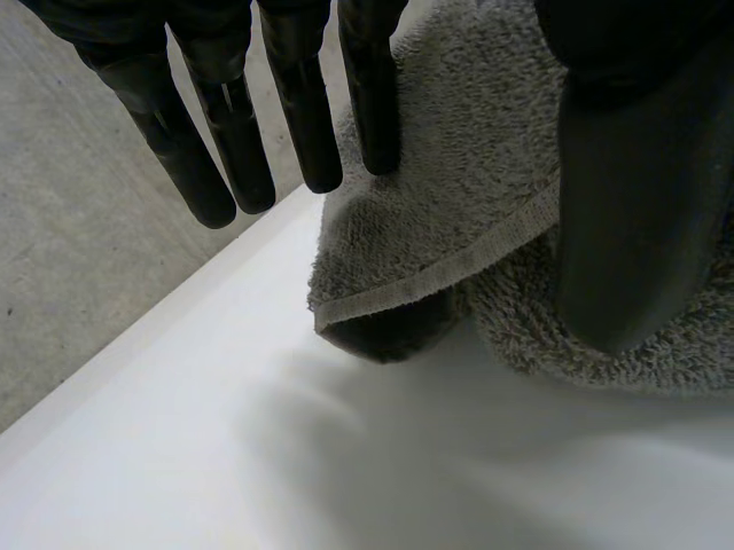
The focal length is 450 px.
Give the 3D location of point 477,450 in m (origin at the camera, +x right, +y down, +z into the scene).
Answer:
(0.040, 0.063, 0.165)

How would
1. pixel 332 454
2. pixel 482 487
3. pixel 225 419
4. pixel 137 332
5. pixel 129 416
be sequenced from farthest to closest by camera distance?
pixel 137 332
pixel 129 416
pixel 225 419
pixel 332 454
pixel 482 487

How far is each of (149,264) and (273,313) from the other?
1.113 ft

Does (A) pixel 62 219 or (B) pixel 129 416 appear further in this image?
(A) pixel 62 219

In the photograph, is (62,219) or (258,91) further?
(258,91)

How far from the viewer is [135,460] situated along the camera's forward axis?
26.7 cm

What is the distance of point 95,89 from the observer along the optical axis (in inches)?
21.52

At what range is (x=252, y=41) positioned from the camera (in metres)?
0.66

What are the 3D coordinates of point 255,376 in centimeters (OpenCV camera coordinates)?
(-6.9, 5.9, 27.4)

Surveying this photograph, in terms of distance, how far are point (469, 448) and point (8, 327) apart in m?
0.56

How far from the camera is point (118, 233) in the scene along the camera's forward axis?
0.57m

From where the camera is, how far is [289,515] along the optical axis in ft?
0.57

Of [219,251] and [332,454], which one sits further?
[219,251]

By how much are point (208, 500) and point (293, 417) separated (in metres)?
0.05

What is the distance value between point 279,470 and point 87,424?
9.87 inches

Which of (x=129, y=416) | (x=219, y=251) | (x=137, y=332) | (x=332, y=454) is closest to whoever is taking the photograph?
(x=332, y=454)

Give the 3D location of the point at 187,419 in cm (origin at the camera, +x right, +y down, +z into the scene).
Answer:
(-11.0, 8.6, 27.2)

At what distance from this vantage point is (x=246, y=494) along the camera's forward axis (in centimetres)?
19.5

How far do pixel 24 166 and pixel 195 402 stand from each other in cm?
41.5

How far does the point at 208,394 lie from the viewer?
11.24 inches

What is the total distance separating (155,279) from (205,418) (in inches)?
15.25

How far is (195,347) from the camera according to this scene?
36.1 centimetres

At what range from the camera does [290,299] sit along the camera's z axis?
336 mm
